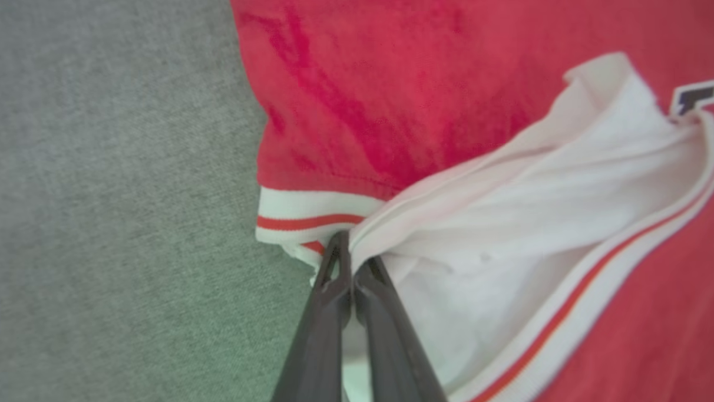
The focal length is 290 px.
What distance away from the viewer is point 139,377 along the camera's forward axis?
133mm

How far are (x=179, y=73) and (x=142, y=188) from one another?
0.05 meters

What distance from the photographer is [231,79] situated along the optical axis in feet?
0.41

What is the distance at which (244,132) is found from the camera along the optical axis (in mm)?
124

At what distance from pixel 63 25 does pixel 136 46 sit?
0.142 ft

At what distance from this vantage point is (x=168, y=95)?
4.92 inches

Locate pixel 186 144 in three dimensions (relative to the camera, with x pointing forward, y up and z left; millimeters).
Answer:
(125, 25, 74)

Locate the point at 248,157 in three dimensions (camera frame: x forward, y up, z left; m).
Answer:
(0.124, 0.019, 0.046)

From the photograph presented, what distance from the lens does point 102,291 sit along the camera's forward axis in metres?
0.13

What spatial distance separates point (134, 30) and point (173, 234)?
9.4 cm

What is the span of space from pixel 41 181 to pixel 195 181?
8.1 centimetres

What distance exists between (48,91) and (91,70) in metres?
0.03

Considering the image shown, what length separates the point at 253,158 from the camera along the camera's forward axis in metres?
0.12

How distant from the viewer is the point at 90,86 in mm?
128

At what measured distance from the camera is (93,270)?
0.13m

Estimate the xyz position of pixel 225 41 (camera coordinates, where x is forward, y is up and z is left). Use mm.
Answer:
(123, 69, 57)

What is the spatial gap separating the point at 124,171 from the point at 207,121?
0.05 metres

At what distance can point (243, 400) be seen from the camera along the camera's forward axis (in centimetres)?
13.2
